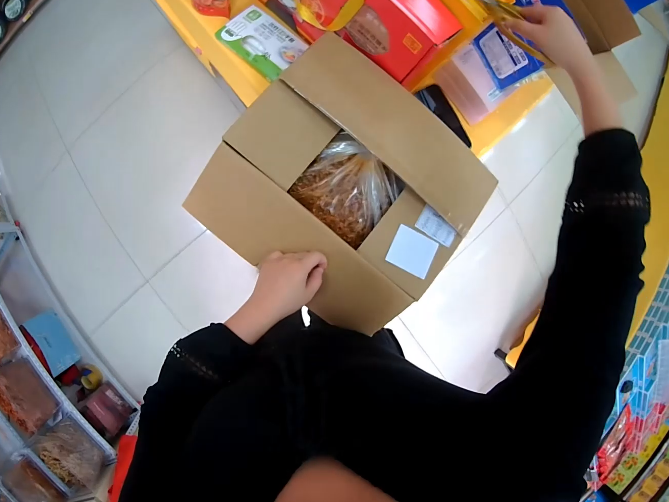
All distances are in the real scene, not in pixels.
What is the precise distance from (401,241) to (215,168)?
29.9 centimetres

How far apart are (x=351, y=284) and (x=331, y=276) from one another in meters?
0.032

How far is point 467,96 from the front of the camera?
1.804 feet

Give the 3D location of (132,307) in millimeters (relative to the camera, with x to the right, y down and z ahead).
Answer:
(-952, 283, 1258)

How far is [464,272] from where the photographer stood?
139.6cm

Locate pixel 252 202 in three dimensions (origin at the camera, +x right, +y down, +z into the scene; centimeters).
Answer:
(-11.6, -6.9, 43.4)

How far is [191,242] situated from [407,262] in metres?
0.993

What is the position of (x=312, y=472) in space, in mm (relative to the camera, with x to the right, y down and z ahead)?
(-13, 161, 186)

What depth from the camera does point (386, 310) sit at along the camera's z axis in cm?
48.2

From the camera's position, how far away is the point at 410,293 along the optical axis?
47.3 centimetres

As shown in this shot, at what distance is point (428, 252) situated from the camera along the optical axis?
1.560 ft

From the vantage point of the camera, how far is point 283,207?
1.452 feet

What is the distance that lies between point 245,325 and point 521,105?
0.832 m

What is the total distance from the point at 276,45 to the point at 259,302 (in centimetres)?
48.7

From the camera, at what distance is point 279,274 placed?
40.6 cm

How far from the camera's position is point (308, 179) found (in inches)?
18.79

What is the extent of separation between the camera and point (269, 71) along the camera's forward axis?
1.716 ft
